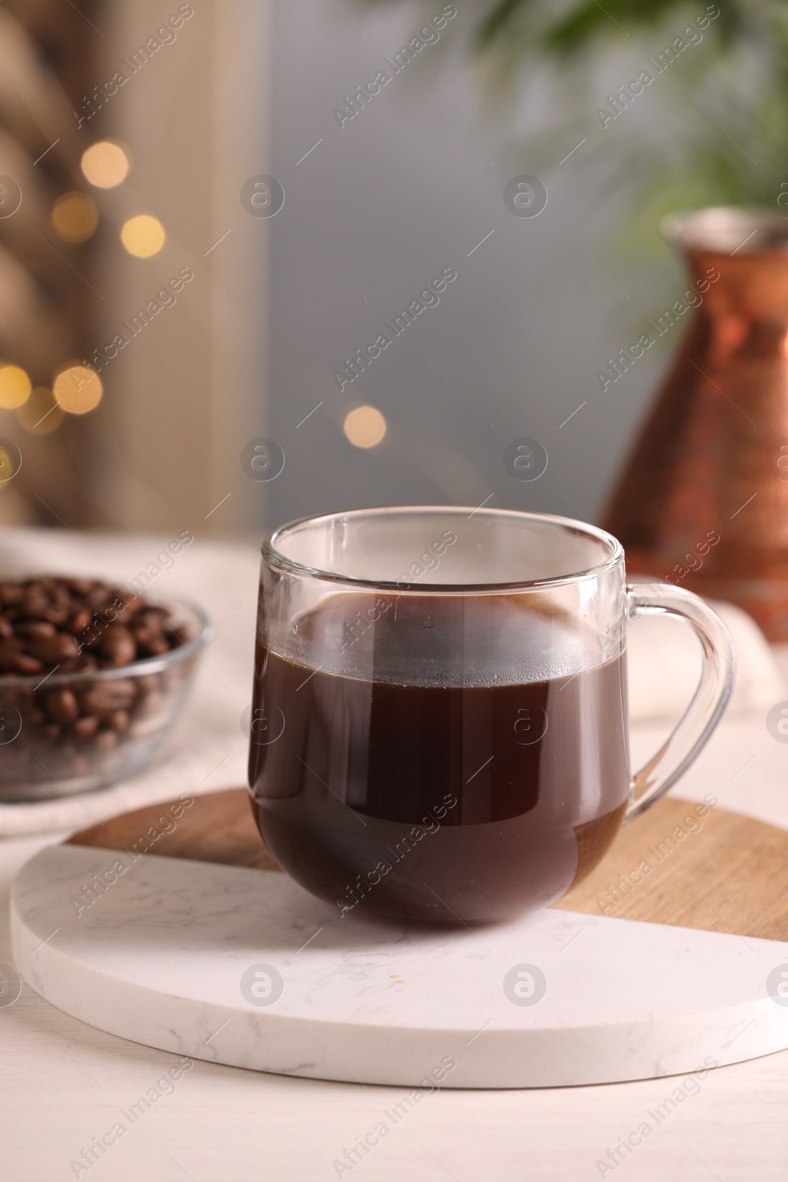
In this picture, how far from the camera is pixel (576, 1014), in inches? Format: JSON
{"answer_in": 16.9}
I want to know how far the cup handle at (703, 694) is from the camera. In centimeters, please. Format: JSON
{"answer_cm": 49.7}
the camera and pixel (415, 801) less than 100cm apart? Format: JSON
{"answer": true}
